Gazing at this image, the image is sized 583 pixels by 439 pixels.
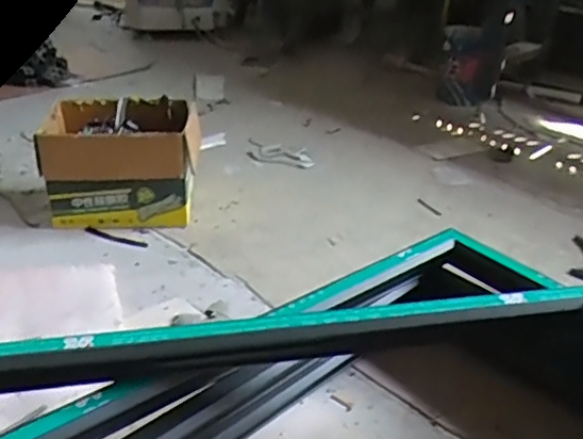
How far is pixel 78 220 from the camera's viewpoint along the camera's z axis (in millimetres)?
1463

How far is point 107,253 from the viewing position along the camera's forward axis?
138.0 centimetres

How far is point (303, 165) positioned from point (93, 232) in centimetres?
64.8

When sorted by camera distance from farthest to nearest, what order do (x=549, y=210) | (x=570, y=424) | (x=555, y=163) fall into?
(x=555, y=163) > (x=549, y=210) > (x=570, y=424)

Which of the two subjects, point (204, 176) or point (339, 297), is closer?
point (339, 297)

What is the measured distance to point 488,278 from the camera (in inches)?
42.90

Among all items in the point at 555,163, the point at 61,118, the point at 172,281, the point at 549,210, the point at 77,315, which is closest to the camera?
the point at 77,315

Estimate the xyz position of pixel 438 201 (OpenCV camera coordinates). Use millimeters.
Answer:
(408, -49, 1706)

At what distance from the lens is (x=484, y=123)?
2291 mm

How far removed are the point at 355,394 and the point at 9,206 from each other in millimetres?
1015

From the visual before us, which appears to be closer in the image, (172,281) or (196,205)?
(172,281)

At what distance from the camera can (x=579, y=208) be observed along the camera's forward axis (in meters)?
1.695

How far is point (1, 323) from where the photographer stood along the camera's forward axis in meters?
1.136

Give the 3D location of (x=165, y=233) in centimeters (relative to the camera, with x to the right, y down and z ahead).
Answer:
(-30.1, 3.4, 147.2)

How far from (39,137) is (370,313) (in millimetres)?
905

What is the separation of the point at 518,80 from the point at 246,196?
4.200 ft

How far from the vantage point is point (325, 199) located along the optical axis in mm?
1577

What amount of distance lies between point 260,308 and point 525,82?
1.651 metres

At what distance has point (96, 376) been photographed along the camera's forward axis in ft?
2.463

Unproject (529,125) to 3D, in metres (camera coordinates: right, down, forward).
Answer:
(0.881, -0.349, 2.285)

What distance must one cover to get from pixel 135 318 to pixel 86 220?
1.227 feet

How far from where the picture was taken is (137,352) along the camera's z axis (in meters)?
0.738

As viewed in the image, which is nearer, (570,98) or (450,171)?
(450,171)
